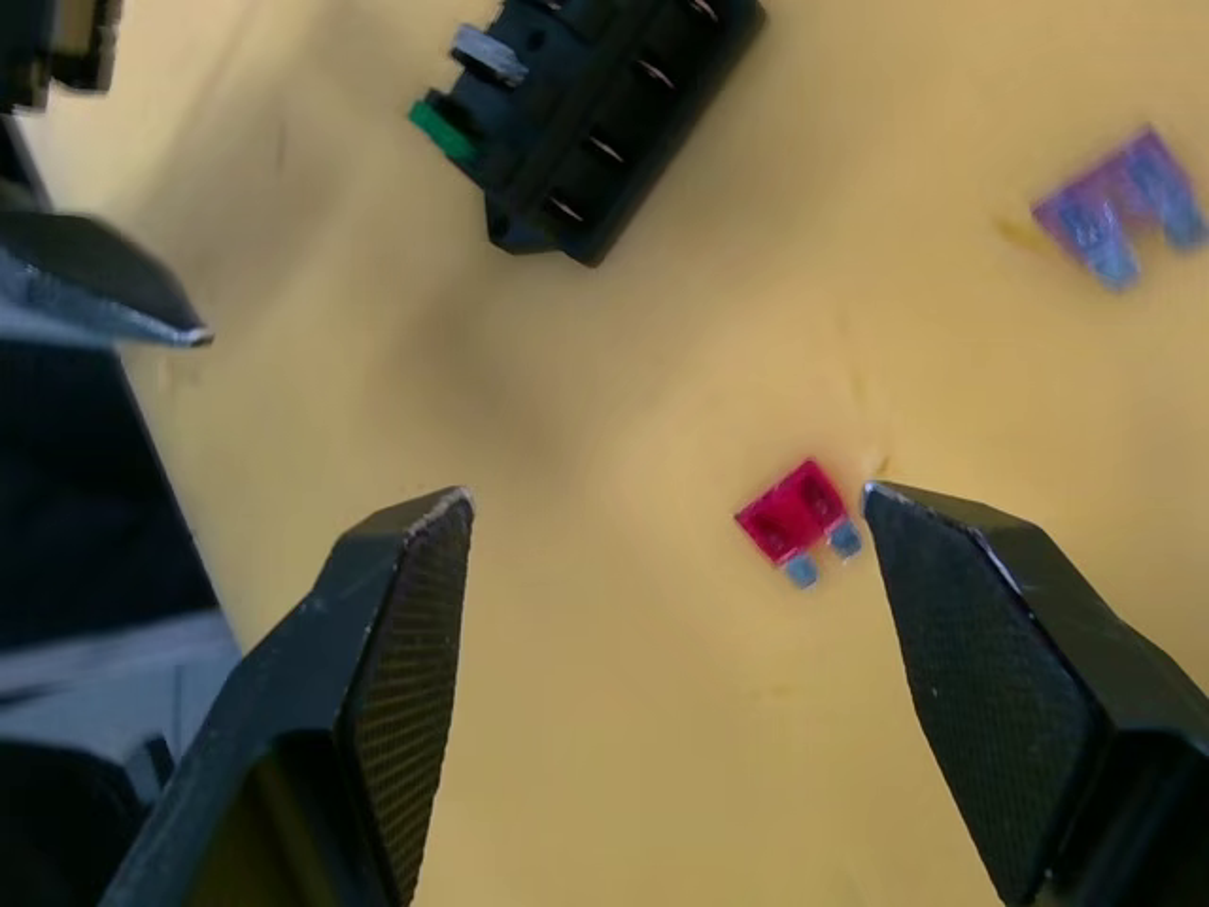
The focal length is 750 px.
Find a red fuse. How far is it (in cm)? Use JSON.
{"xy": [800, 511], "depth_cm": 14.2}
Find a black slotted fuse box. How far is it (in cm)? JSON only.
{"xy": [577, 99], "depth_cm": 15.4}
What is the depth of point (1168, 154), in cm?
11.5
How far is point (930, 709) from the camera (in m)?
0.09
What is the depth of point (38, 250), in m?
0.14
